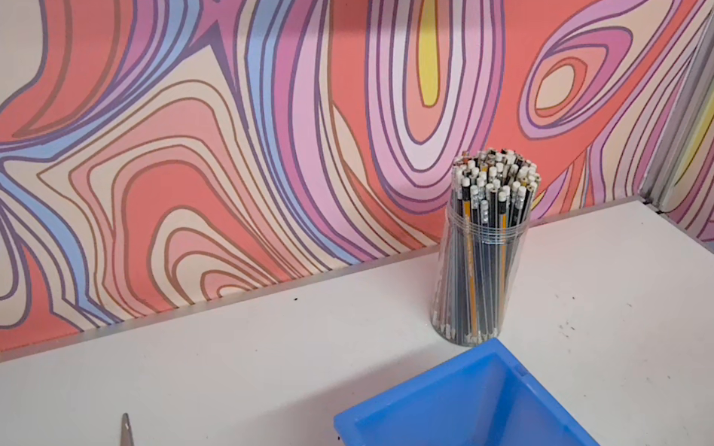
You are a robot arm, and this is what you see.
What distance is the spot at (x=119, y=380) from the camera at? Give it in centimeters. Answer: Its depth is about 51.3 cm.
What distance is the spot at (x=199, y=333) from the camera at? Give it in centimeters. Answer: Its depth is about 56.4 cm.
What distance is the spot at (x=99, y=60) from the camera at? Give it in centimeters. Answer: Its depth is about 48.4 cm.
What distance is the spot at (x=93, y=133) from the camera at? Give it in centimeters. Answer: Its depth is about 50.6 cm.
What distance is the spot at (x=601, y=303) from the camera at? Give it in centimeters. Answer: Its depth is about 60.3 cm.
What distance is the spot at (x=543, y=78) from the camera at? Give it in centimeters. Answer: Its depth is about 66.8 cm.
